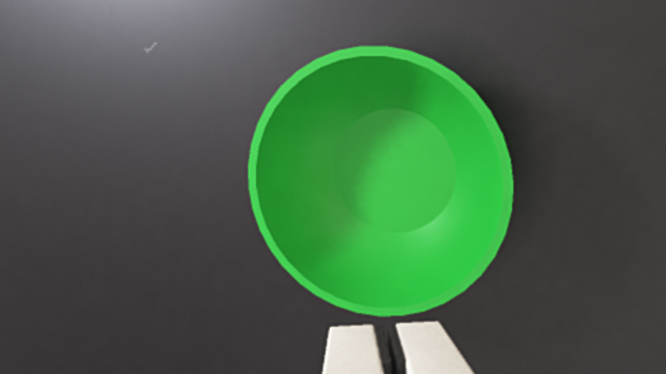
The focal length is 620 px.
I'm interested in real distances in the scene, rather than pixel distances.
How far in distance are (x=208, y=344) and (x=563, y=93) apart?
0.609 ft

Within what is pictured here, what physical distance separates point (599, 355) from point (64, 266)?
0.24 m

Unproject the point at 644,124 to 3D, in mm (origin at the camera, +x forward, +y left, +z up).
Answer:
(203, -102, 21)

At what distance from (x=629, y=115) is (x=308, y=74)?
0.11 meters

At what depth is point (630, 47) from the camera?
20.0 cm

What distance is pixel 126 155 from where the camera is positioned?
0.913ft

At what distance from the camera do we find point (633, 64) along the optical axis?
0.20 metres

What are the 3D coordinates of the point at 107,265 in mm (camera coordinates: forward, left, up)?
(295, 108, -37)

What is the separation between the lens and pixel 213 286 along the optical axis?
0.28 m

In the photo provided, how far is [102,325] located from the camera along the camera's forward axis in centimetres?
30.3

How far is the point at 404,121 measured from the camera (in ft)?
0.74

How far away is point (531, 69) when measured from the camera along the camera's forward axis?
0.696 feet

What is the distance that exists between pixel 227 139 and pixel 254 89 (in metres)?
0.03

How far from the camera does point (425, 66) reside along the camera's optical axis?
19.2 cm

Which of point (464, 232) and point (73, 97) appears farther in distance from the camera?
point (73, 97)

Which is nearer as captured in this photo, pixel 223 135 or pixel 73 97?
pixel 223 135

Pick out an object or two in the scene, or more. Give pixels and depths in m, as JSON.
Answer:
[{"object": "bowl", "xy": [381, 181], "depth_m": 0.234}]

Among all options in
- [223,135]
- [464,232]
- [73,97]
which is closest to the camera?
[464,232]
